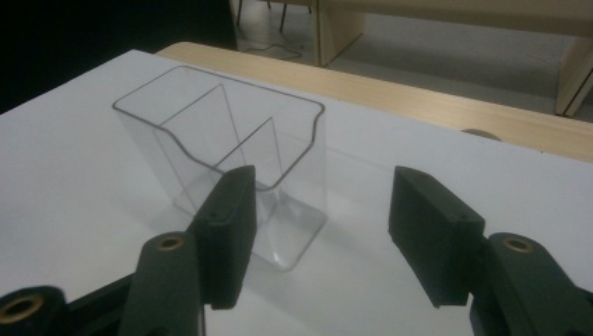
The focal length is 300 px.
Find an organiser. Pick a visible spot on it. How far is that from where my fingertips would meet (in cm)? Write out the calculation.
Where the fingertips would meet: pixel (319, 191), depth: about 11.2 cm
Organiser: pixel (210, 123), depth: about 21.6 cm
Ahead = object depth - fingertip depth = 21.6 - 11.2 = 10.4 cm
Right of the fingertips: about -6.9 cm
Down from the fingertips: about -4.0 cm
Total distance = sqrt(ahead^2 + right^2 + down^2) = sqrt(10.4^2 + (-6.9)^2 + (-4.0)^2) = 13.1 cm
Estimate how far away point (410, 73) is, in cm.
168.9
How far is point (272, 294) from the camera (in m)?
0.201
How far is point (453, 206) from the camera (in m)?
0.074
